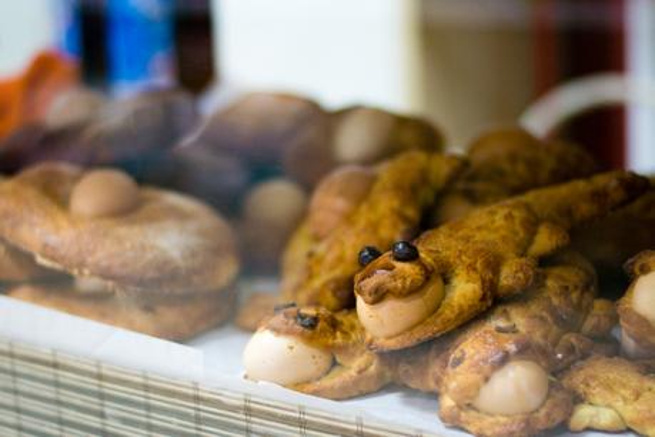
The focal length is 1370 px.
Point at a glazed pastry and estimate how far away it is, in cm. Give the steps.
Position in the image: (478, 260)
Edge pixels: (361, 320), (632, 174)
Size in pixels = √((632 - 361)² + (320 - 174)²) = 308 px
Real size ≈ 16.0 cm
Distance = focal length × real size / size in pixels = 1370 × 16.0 / 308 = 71.2 cm
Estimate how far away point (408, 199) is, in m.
0.826
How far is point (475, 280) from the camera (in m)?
0.704
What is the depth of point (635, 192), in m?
0.778
